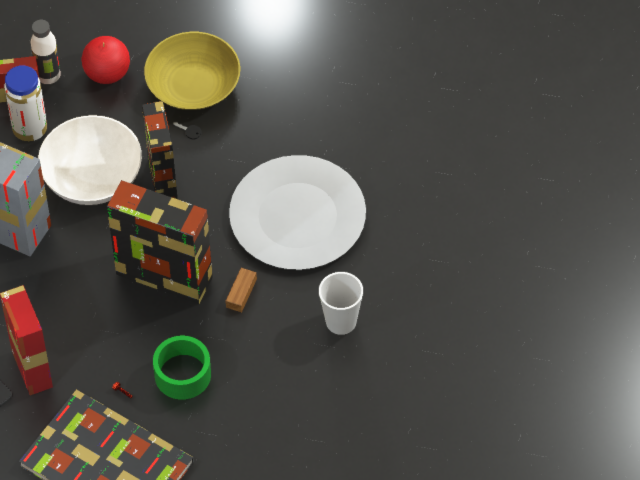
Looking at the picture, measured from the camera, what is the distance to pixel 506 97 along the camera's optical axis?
470.3cm

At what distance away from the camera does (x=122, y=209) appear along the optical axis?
14.215 ft

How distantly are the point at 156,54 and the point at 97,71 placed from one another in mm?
115

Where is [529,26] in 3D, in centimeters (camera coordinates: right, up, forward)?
(37.3, 38.0, 478.7)

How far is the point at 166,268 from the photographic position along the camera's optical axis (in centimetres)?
442.5

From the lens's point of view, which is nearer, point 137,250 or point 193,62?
point 137,250

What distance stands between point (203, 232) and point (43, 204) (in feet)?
1.016

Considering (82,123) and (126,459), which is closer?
(126,459)

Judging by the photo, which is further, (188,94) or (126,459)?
(188,94)

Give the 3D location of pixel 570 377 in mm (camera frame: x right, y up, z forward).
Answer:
(410, -225, 4397)

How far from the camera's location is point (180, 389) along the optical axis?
4354 millimetres

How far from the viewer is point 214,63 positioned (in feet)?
15.547

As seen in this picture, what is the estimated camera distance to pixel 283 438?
434.1 centimetres

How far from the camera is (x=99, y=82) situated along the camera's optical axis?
4698 millimetres

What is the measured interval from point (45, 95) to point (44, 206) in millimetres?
291

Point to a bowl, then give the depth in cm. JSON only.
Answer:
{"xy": [192, 70], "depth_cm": 473.7}

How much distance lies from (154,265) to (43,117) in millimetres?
380

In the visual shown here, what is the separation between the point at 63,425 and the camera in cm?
433.9
